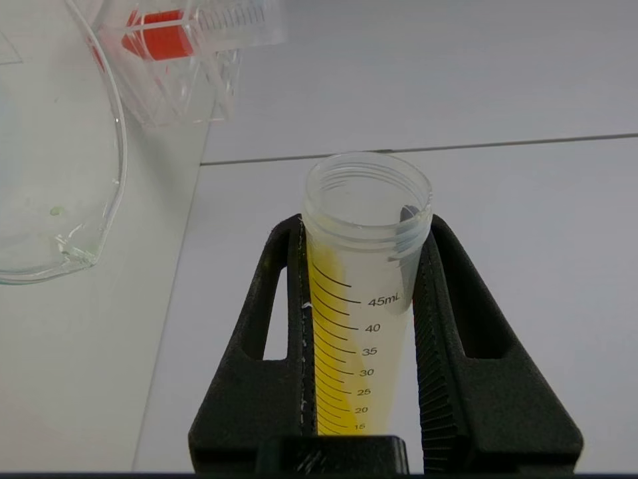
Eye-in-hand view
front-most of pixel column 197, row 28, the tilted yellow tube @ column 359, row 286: The tilted yellow tube @ column 359, row 286
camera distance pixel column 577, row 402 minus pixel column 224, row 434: 216 millimetres
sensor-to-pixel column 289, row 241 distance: 122 millimetres
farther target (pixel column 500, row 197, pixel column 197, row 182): Pixel column 197, row 182
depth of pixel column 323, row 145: 431 millimetres
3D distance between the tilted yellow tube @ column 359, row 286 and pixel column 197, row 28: 246 millimetres
